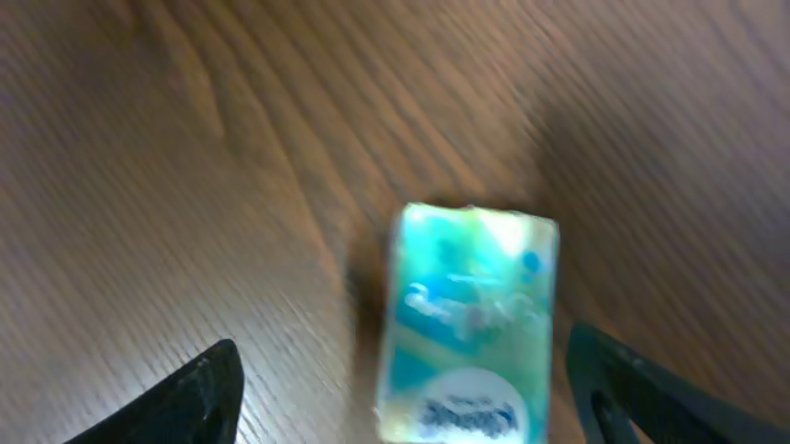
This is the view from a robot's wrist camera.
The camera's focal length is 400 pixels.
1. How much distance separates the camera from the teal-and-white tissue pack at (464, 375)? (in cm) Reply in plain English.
Looks like 12 centimetres.
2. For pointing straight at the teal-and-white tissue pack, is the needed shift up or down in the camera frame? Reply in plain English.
Camera frame says down.
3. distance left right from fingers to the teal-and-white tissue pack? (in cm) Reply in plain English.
It comes to 2 centimetres right.
